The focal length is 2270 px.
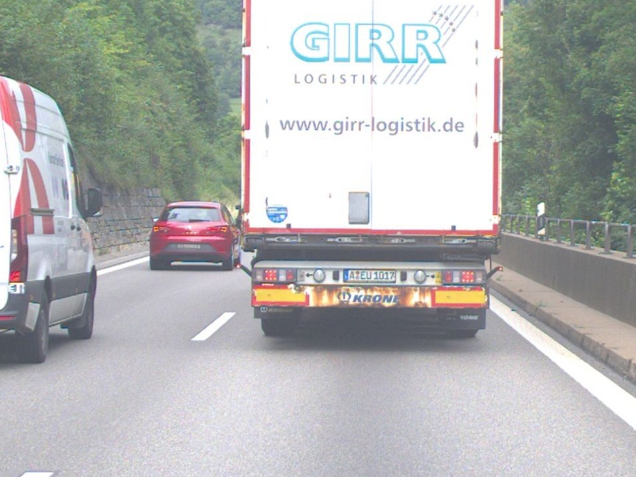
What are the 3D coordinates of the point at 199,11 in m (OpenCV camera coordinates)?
(-1.11, -2.11, 21.33)

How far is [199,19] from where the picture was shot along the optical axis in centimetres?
2133

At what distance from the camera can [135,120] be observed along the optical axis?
205ft

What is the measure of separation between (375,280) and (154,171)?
1785 inches

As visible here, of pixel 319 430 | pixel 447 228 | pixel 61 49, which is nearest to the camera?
pixel 319 430

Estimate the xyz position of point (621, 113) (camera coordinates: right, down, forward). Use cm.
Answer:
(1020, -418, 7631)

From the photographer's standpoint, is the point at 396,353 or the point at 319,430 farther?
the point at 396,353

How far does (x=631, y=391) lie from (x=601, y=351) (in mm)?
4518

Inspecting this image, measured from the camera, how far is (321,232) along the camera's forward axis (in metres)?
21.5

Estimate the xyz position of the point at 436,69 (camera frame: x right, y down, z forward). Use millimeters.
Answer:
(1119, -1581, 21470)

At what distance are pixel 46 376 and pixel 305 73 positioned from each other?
431 centimetres

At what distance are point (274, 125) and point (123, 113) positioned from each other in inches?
1604

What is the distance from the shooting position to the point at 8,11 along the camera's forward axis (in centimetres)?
4309

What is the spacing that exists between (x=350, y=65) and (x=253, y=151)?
1234 millimetres

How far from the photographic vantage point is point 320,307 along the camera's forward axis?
21656 mm

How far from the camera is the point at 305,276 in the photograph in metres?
21.8

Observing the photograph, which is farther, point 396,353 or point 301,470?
point 396,353

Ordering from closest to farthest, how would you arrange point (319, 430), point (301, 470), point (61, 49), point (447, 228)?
point (301, 470) → point (319, 430) → point (447, 228) → point (61, 49)

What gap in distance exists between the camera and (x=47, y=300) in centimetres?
1957

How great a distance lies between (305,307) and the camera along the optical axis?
21.7 m

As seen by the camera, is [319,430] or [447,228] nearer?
[319,430]

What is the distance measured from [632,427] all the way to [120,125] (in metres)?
47.1

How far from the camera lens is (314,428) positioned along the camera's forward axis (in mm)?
15025
